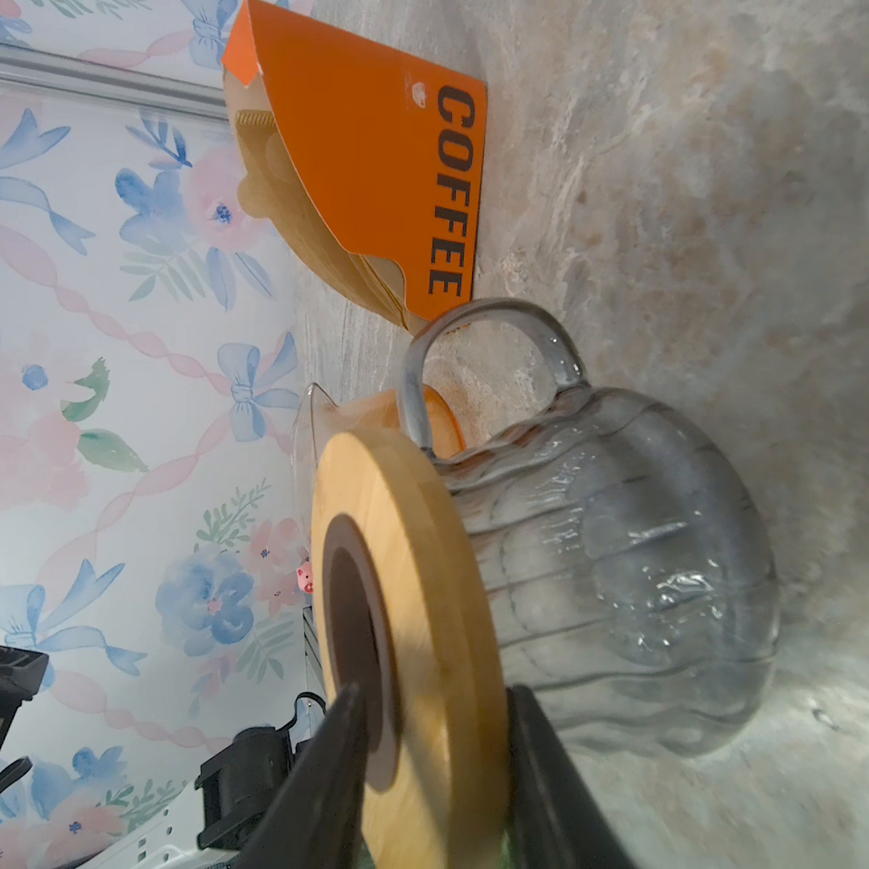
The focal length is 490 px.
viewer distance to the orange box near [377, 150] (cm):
21.2
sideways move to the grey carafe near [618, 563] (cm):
4.6 right
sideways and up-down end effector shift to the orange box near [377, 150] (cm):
2.2 left, 9.5 up
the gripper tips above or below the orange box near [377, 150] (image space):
below
